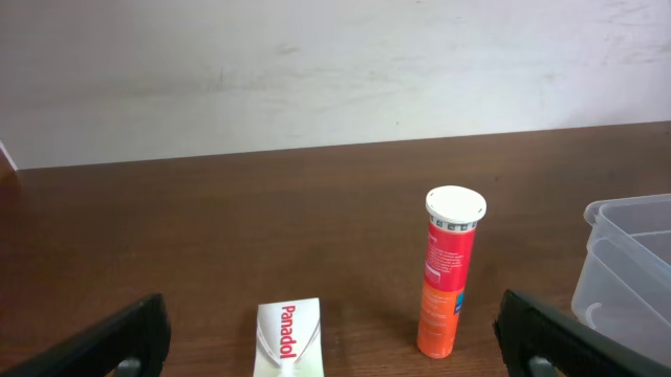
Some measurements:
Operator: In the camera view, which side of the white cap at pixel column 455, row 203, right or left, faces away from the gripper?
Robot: right
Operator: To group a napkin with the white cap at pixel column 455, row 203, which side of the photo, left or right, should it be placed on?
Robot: right
